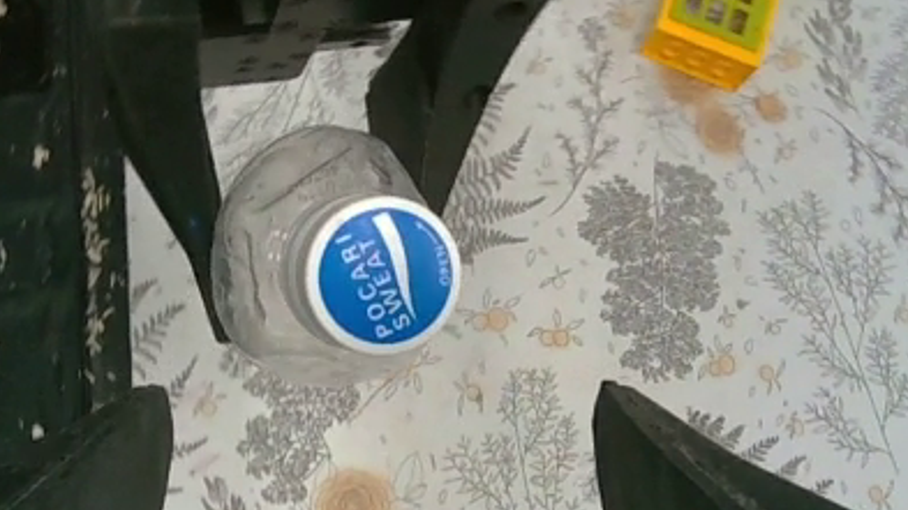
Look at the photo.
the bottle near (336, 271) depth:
6.2 inches.
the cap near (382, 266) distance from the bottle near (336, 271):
0.3 inches.
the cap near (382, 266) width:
1.1 inches.
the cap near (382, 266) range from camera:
6.3 inches.
